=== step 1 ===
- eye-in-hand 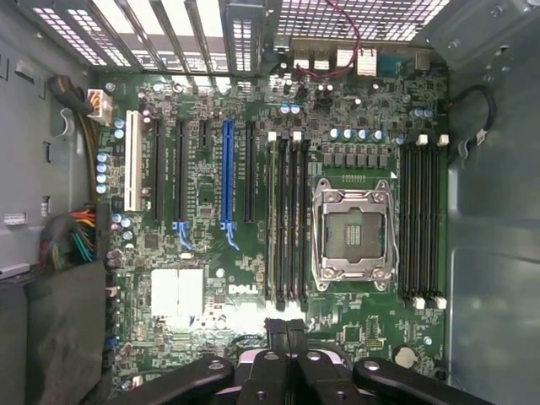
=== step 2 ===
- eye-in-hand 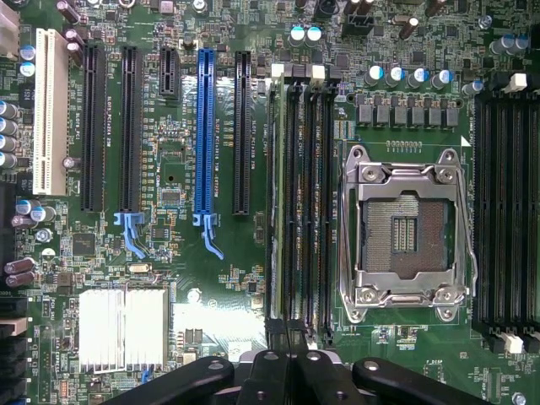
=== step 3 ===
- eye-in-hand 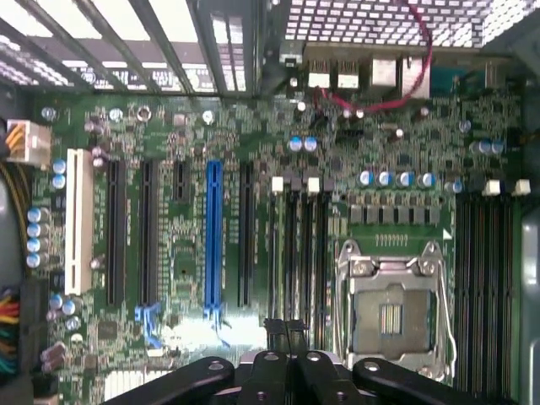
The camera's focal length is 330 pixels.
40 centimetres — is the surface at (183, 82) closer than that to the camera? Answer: Yes
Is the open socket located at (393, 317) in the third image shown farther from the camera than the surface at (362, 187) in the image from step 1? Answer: No
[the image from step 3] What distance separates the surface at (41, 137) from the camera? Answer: 19.8 centimetres
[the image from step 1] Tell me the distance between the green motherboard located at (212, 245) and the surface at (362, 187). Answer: 14.9 centimetres
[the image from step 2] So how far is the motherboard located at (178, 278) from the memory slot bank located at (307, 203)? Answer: 8.5 centimetres
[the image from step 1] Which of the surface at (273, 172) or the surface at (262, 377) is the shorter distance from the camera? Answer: The surface at (262, 377)
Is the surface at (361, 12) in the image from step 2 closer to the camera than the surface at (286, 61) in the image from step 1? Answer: Yes
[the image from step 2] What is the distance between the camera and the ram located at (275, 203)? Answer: 19.1 centimetres
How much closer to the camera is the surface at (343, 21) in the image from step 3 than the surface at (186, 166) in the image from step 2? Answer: 2.7 centimetres
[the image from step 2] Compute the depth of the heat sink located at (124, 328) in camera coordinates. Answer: 17.9 centimetres
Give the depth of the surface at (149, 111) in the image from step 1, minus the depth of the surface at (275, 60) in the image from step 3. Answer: 9.9 centimetres
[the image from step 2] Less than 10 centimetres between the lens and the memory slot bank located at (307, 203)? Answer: No
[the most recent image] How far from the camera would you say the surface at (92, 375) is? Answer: 20.9 centimetres
